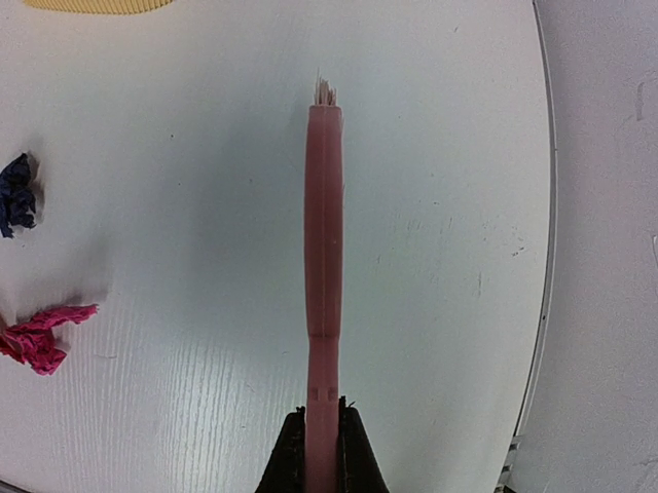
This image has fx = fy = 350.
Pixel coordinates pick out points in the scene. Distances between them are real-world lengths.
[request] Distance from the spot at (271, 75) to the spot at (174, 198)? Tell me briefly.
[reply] Roughly 12.0 cm in a straight line.
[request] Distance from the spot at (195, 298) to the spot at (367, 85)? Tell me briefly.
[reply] Roughly 21.3 cm in a straight line.
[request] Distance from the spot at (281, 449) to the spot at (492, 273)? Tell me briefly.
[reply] Roughly 27.7 cm in a straight line.
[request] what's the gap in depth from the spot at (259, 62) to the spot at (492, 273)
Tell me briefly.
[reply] 4.6 cm more distance.
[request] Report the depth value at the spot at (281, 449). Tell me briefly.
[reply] Roughly 7.2 cm.
